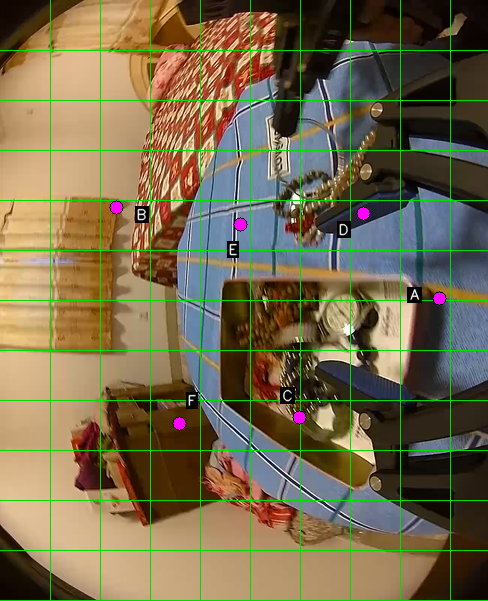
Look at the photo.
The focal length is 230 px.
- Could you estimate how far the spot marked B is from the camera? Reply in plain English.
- Depth: 184.4 centimeters.
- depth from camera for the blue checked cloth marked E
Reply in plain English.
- Maybe 29.3 centimeters.
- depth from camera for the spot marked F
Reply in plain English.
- I'd estimate 102.5 centimeters.
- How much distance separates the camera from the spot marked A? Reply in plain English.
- The spot marked A sits about 11.9 centimeters away.
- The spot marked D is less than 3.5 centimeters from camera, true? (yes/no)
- no
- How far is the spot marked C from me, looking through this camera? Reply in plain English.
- I'd estimate 19.4 centimeters.
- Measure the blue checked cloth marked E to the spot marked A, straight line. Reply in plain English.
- approx 24.5 centimeters
